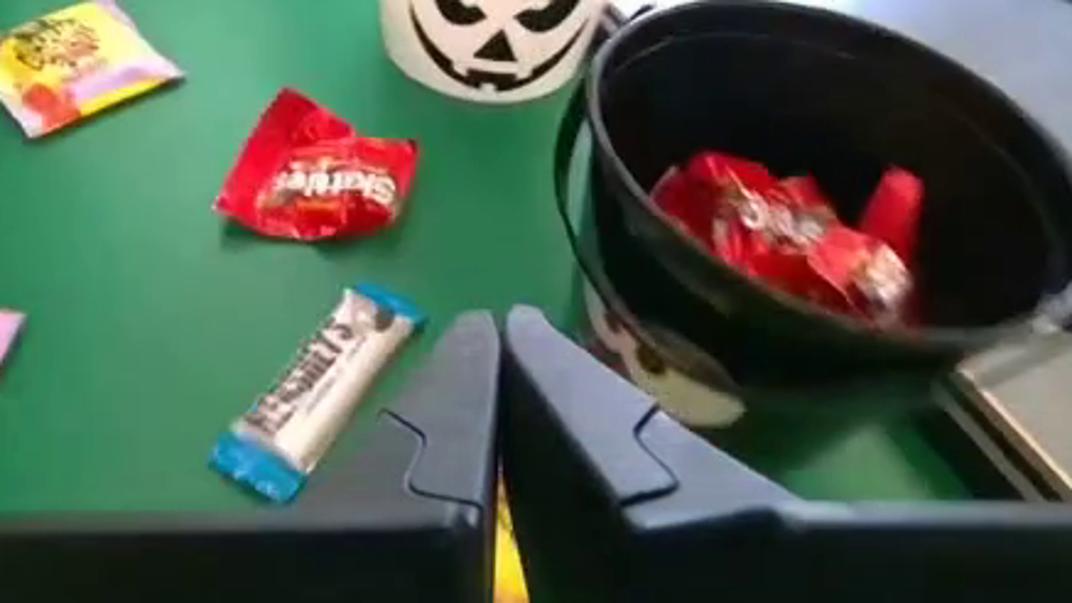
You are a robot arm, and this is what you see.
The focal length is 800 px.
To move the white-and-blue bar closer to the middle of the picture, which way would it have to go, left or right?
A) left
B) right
B)
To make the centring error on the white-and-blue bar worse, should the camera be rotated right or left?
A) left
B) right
B)
